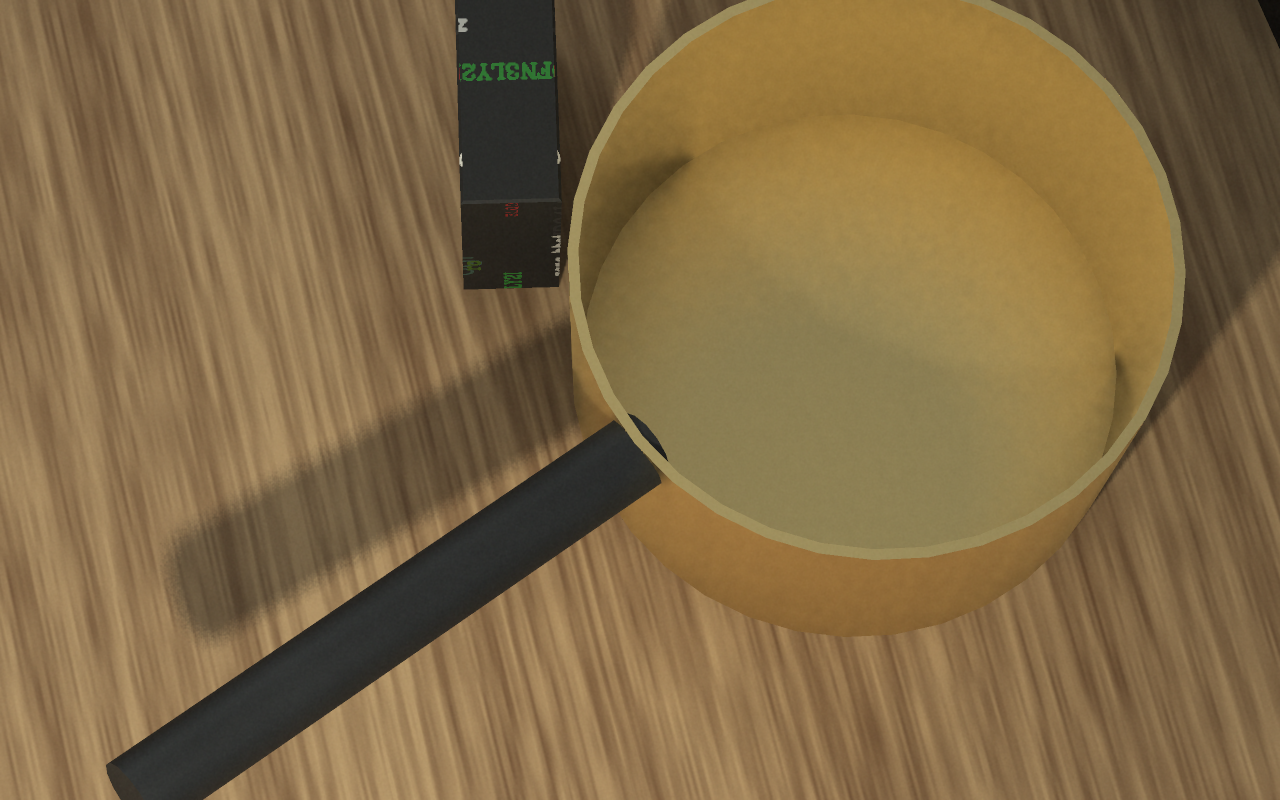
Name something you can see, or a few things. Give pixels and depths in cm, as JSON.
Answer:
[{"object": "box", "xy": [508, 143], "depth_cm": 109.9}]

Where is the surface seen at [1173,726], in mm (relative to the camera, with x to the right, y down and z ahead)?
(155, 95, 1131)

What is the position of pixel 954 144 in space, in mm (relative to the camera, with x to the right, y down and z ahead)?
(95, -77, 1179)

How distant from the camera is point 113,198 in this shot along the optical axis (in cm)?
117.0

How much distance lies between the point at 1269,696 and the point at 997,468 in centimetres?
10.3

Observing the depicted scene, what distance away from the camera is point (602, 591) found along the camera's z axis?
113.8cm

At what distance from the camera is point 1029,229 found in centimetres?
117.2

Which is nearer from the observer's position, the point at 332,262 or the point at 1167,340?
the point at 1167,340

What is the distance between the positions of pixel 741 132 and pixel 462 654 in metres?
0.181

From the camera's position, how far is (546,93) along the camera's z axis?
110.4 centimetres

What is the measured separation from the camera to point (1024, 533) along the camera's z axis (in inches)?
41.60

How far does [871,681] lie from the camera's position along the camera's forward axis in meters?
1.132

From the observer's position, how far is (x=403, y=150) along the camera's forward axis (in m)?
1.177

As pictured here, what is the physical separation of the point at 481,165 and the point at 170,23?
0.142 meters

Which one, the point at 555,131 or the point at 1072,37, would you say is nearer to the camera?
the point at 555,131

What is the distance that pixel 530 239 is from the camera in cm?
112.4

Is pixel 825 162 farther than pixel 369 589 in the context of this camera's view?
Yes

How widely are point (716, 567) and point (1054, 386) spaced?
0.415 ft
